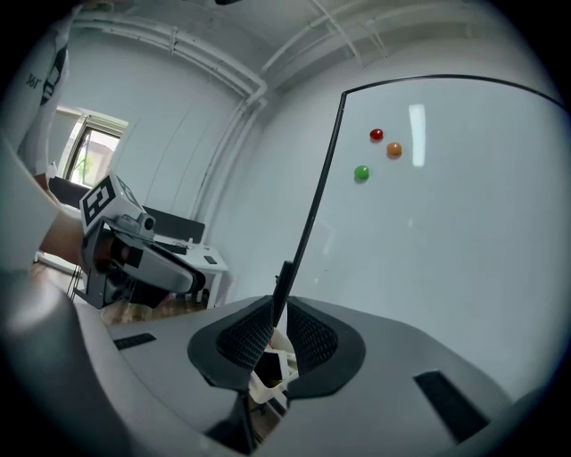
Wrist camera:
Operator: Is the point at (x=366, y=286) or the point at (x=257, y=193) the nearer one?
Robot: point at (x=366, y=286)
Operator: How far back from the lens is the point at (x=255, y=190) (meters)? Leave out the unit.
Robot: 1.34
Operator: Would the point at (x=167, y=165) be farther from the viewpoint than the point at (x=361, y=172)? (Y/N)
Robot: Y
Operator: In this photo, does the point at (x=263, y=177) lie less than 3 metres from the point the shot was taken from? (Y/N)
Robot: Y
